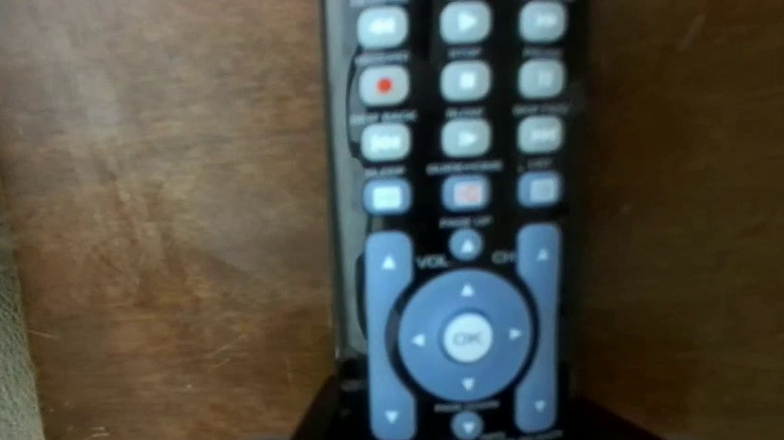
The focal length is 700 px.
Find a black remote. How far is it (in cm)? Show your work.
Location: (452, 46)
Endpoints: (337, 269), (571, 269)
Apparent size = 571 - 337 = 234 px
True size ~ 4.8 cm
Distance = focal length * true size / apparent size = 700 * 4.8 / 234 = 14.4 cm
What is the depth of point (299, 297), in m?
0.18
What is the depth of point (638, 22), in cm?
15.4
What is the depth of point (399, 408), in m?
0.15
